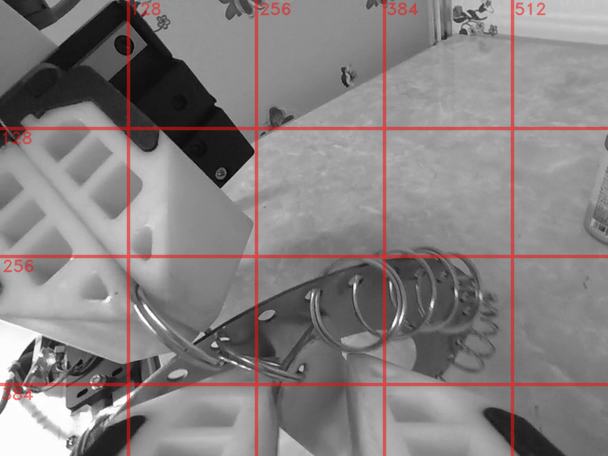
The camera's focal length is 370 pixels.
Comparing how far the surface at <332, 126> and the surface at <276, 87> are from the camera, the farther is the surface at <276, 87>.
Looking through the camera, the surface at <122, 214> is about 0.07 m away.
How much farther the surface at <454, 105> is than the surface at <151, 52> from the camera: 0.41 m.
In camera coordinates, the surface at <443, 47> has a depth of 0.70 m.
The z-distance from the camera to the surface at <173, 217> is 0.07 m.
